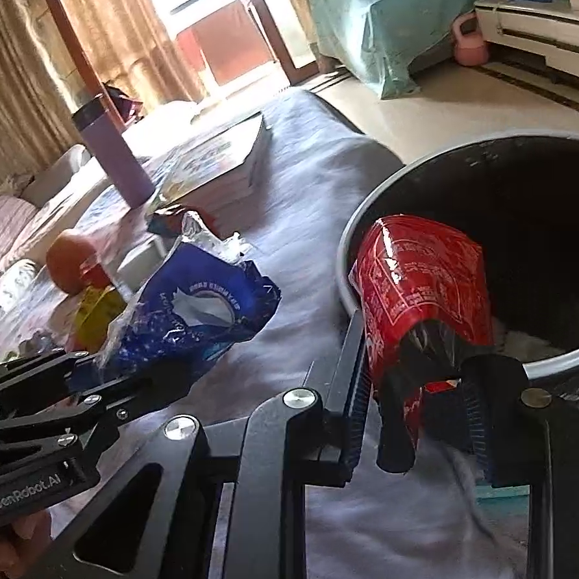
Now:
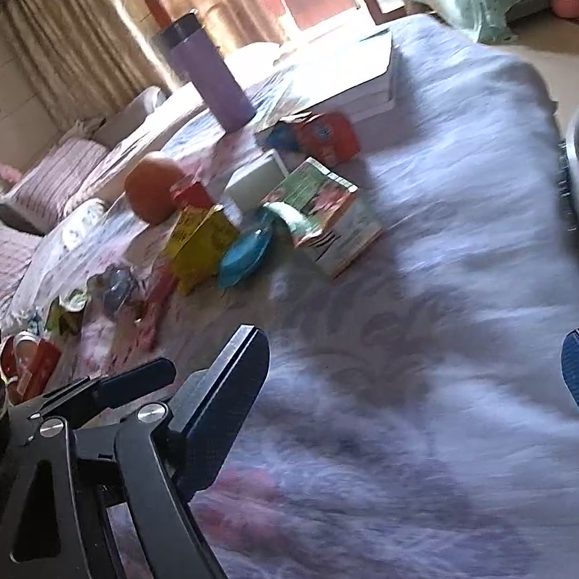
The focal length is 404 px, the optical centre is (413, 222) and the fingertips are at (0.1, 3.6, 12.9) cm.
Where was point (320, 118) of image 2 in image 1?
[185, 211]
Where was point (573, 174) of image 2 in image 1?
[336, 267]
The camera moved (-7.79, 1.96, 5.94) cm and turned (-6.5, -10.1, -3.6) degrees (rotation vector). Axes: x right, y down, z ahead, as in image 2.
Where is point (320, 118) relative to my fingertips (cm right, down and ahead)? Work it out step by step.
Same point in image 1: (185, 211)
Lens distortion: too large to triangulate
Estimated depth ≈ 30.7 cm
Right of the camera ≈ -7.4 cm
Down from the camera ≈ -8.2 cm
From the fingertips = (right, down, depth) - fingertips = (-7.4, -8.2, 30.7) - (0.1, 3.6, 12.9) = (-7.5, -11.8, 17.8) cm
Between the fingers? no
